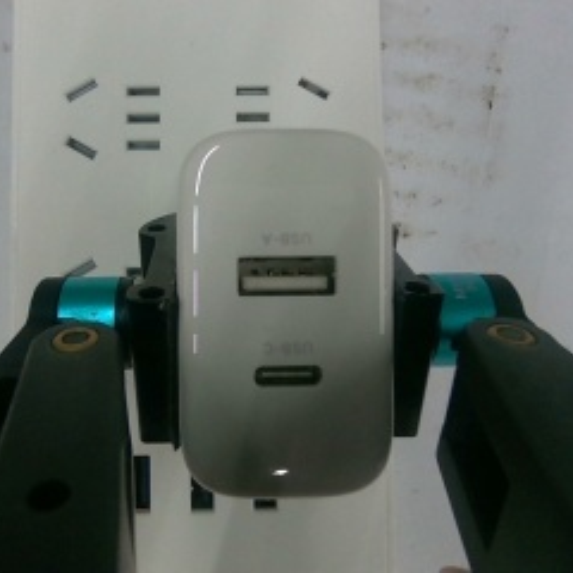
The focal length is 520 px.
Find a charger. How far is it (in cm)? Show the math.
Location: (285, 311)
Opposite edges: (285, 130), (285, 495)
Apparent size = 495 − 130 = 365 px
True size ≈ 6.3 cm
Distance from the camera = focal length × true size / apparent size = 520 × 6.3 / 365 = 9.0 cm
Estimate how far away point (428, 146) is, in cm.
14.8
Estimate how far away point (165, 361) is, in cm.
8.9
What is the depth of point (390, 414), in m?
0.089
